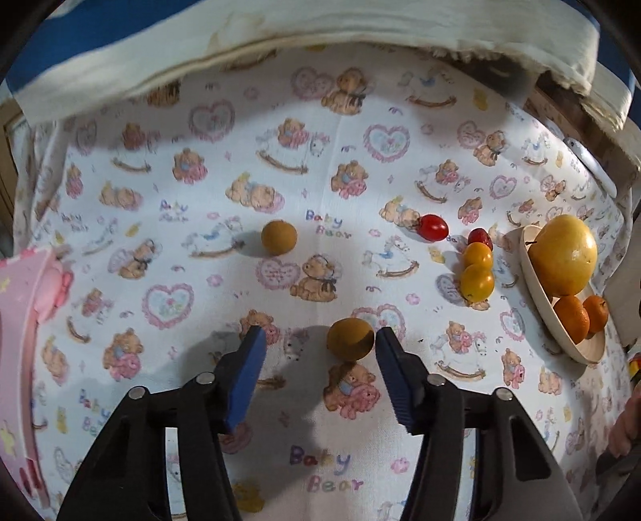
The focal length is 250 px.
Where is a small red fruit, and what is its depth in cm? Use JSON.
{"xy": [432, 229], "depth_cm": 19.3}
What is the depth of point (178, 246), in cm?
15.9
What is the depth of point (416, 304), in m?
0.16
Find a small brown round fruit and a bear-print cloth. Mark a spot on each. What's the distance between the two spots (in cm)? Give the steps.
Small brown round fruit: at (279, 237), depth ≈ 15.5 cm
Bear-print cloth: at (154, 223), depth ≈ 17.0 cm
Gap across the image ≈ 11.3 cm
Depth gap = 17.0 - 15.5 = 1.5 cm
Straight-line distance = sqrt(gap across the image^2 + depth gap^2) = sqrt(11.3^2 + 1.5^2) = 11.4 cm
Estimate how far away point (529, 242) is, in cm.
20.5
